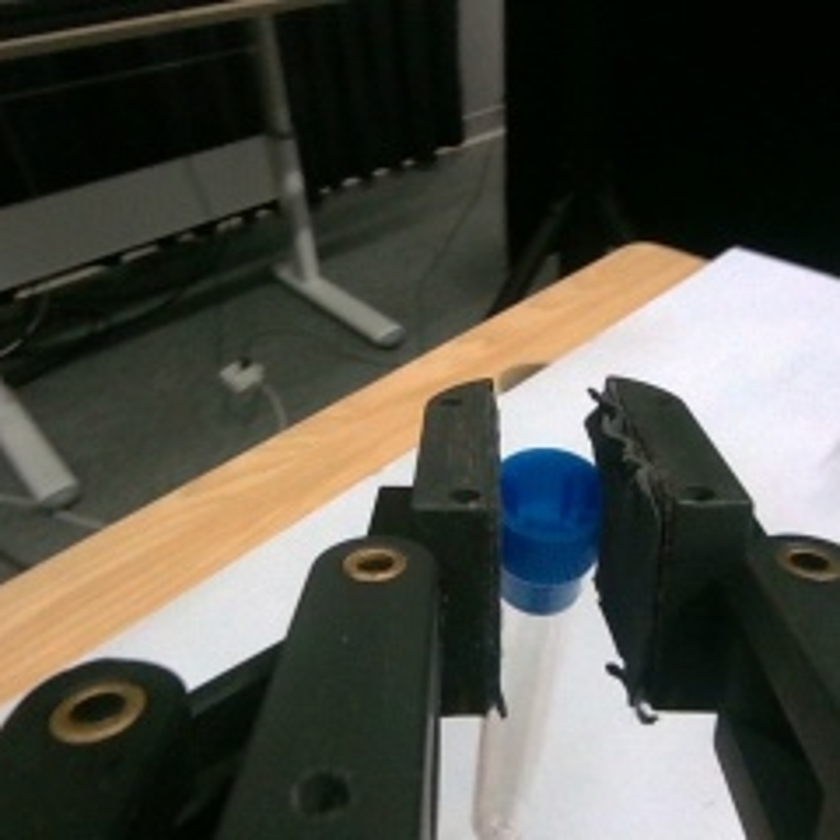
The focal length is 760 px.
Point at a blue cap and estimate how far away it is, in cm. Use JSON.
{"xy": [551, 481], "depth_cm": 9.8}
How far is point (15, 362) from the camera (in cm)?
171.3
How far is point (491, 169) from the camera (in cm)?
257.1
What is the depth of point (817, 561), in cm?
7.3
